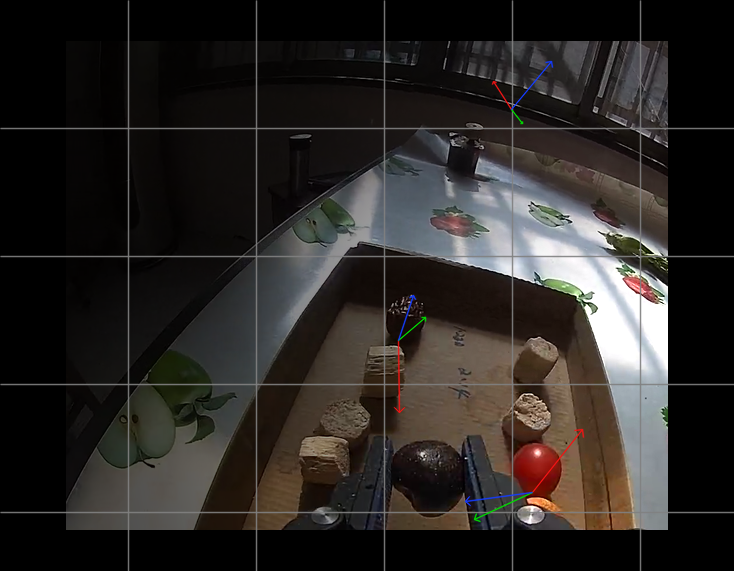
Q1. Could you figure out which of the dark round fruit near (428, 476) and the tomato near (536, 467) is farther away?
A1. The tomato.

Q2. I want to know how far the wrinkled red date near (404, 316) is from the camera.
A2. About 24.9 cm.

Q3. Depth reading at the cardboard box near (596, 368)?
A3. About 20.9 cm.

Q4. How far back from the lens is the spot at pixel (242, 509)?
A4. About 14.8 cm.

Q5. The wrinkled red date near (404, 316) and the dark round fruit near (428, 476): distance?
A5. About 15.6 cm.

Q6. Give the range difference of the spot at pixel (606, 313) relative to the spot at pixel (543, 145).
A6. About -80.2 cm.

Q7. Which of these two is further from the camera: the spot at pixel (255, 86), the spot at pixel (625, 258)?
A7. The spot at pixel (255, 86).

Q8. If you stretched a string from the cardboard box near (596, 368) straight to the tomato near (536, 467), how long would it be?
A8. About 10.1 cm.

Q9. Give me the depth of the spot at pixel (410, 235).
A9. About 40.5 cm.

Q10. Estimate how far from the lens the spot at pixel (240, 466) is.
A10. About 15.4 cm.

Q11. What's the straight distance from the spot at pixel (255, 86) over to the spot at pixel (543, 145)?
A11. About 118.6 cm.

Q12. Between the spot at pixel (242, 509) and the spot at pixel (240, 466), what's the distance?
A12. About 2.3 cm.

